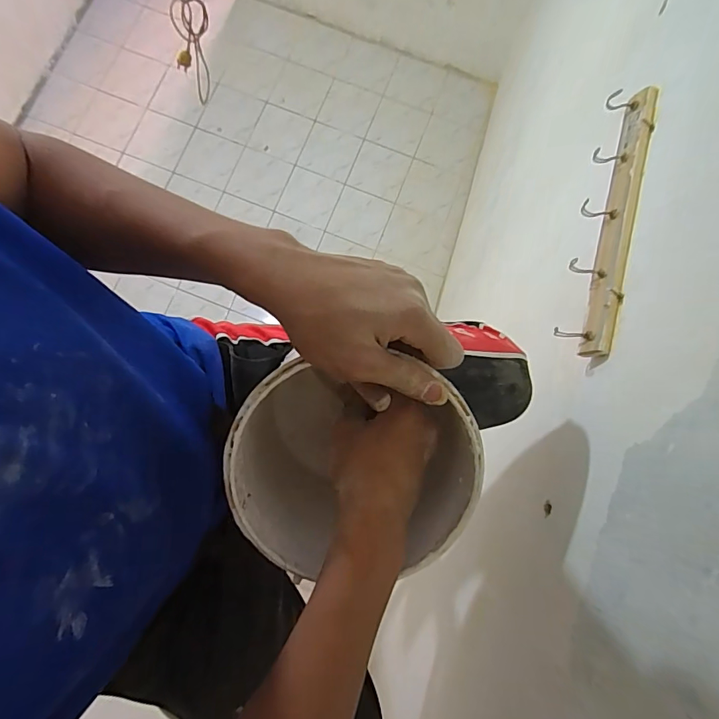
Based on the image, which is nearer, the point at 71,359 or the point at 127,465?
the point at 71,359

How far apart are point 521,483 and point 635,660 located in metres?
0.35

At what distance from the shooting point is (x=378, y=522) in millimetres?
304

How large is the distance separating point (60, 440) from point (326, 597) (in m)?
0.18

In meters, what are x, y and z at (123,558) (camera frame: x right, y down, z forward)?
(-0.154, 0.130, 0.290)

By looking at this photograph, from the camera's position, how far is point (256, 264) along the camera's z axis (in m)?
0.28

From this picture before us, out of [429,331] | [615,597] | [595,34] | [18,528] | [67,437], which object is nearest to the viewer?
[18,528]

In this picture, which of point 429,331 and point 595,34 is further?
point 595,34

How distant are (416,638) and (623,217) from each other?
1011 millimetres

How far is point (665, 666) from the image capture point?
346 millimetres

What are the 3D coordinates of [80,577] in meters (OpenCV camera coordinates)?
(-0.155, 0.122, 0.247)

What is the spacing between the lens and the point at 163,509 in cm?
34.5

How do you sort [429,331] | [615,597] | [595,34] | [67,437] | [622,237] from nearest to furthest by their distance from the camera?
[67,437] → [429,331] → [615,597] → [622,237] → [595,34]

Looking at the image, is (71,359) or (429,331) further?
(429,331)

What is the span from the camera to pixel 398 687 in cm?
97.0

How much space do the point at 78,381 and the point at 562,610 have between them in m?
0.55

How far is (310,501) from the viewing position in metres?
0.46

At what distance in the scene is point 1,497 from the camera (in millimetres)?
194

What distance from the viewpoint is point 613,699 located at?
0.39 meters

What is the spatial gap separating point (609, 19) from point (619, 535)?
188.8 centimetres

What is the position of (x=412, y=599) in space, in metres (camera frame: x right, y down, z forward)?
(0.141, 0.636, 1.168)

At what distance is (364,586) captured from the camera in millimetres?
288

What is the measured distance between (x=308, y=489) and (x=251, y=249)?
0.902 ft
